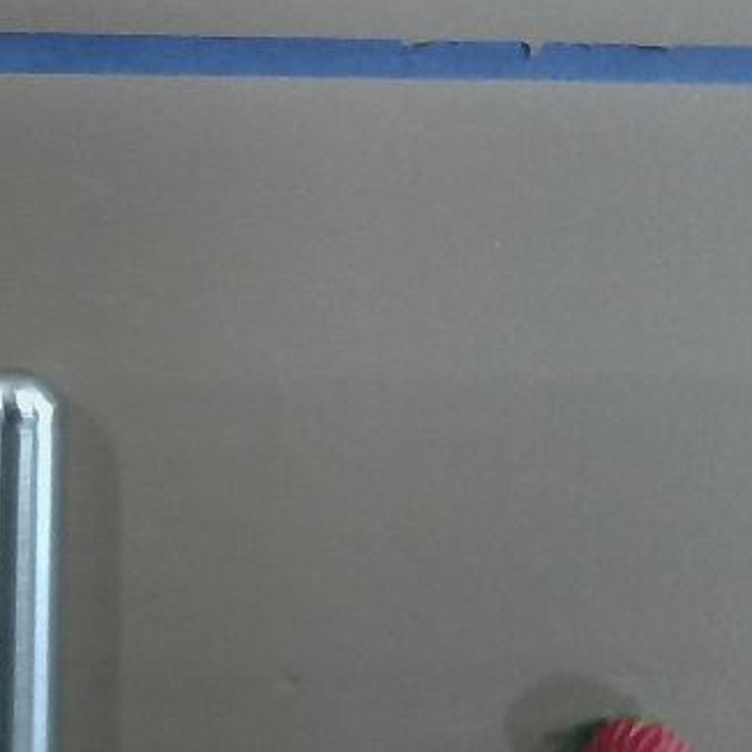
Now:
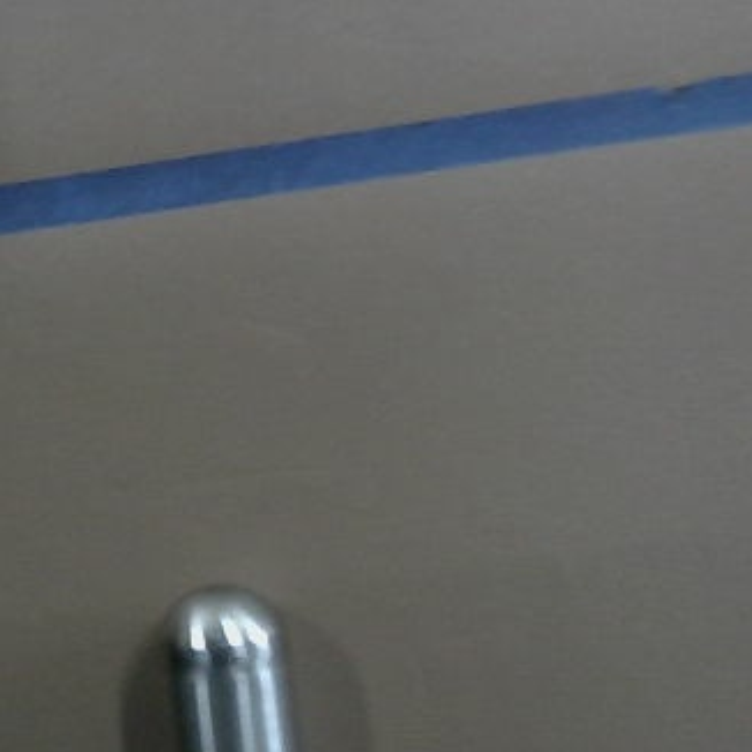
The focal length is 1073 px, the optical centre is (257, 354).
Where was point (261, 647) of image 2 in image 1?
[45, 414]
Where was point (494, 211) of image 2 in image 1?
[269, 114]
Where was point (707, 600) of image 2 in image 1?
[383, 426]
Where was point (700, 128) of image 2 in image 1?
[427, 76]
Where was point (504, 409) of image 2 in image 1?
[256, 266]
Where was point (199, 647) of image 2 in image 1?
out of view
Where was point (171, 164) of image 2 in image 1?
[23, 36]
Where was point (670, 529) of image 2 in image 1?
[364, 370]
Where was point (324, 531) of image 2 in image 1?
[107, 341]
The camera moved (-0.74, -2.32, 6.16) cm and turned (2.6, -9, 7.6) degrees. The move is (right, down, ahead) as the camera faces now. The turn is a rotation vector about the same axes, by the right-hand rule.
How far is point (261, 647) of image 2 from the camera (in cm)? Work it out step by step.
Same point in image 1: (45, 414)
Lens distortion: small
Corrected for the turn = (45, 414) rotated by (-2.6, 9, -7.6) degrees = (228, 478)
Disparity in y = 478 - 647 = -169 px
Pixels from centre = 478 - 354 = 124 px
Depth = (focal length * move down - pixels from centre * move ahead) / disparity = (1073 * (-2.32) - 124 * 6.16) / (-169) = (-2489.36 - 763.84) / (-169) = -3253.2 / (-169) = 19.2 cm
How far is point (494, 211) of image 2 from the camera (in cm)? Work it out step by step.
Same point in image 1: (269, 114)
Lens distortion: small
Corrected for the turn = (269, 114) rotated by (-2.6, 9, -7.6) degrees = (409, 151)
Disparity in x = 409 - 494 = -85 px
Pixels from centre = 409 - 257 = 152 px
Depth = (focal length * move right - pixels from centre * move ahead) / disparity = (1073 * (-0.74) - 152 * 6.16) / (-85) = (-794.02 - 936.32) / (-85) = -1730.34 / (-85) = 20.4 cm
